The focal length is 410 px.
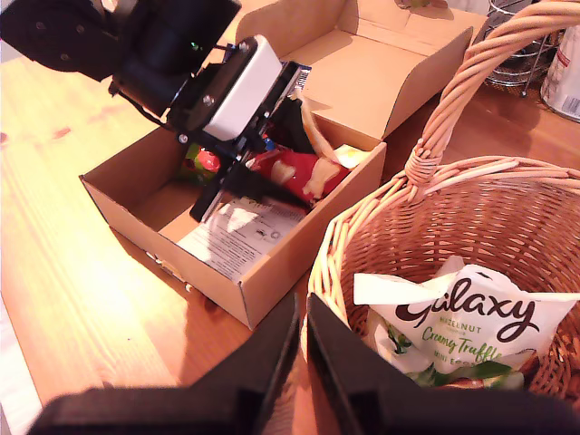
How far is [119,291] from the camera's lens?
1.226ft

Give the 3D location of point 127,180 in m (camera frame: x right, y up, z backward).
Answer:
(-0.171, 0.040, -0.416)

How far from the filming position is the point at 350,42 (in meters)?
0.552

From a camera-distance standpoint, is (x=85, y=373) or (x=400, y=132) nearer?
(x=85, y=373)

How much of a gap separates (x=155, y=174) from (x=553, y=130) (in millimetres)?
458

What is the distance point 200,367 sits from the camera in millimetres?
323

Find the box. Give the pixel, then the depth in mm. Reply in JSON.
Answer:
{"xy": [263, 272], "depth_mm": 290}

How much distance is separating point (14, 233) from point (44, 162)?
0.112 m

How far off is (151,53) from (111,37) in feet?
0.092

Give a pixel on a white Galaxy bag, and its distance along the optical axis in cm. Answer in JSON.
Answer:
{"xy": [457, 326], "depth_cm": 23.2}

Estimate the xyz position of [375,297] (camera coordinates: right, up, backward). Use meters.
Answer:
(0.043, -0.042, -0.222)

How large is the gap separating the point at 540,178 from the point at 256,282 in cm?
20.1

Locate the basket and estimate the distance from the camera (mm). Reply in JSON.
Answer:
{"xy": [426, 226], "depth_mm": 304}

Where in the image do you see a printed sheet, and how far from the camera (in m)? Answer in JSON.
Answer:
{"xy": [239, 231], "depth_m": 0.403}

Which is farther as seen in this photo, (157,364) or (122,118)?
(122,118)

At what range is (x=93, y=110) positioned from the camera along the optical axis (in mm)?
569

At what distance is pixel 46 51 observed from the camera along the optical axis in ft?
0.874

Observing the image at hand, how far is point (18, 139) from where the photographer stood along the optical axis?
53.5 cm

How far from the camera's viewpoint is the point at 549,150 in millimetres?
462

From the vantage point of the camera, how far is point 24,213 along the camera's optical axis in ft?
1.465

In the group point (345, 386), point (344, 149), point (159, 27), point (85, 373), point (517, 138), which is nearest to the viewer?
point (345, 386)
